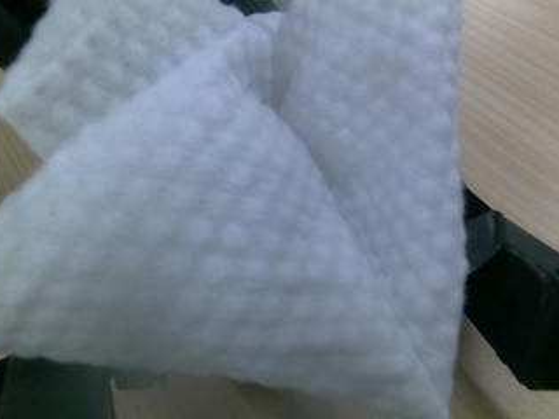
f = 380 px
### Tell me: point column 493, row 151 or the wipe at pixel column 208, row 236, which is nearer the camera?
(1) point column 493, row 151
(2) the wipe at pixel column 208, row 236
2

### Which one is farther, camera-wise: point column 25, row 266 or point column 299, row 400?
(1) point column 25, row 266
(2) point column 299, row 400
2

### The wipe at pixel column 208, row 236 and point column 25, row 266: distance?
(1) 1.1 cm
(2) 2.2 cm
2

